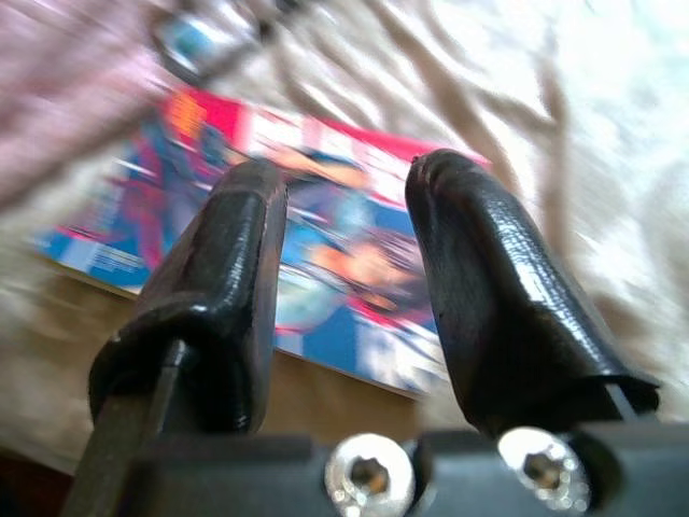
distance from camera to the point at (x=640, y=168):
0.266 metres
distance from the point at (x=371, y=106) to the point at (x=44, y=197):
0.221 metres
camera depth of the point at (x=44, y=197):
0.270 metres
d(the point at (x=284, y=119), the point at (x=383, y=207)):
0.100 metres
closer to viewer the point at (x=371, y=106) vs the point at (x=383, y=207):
the point at (x=383, y=207)
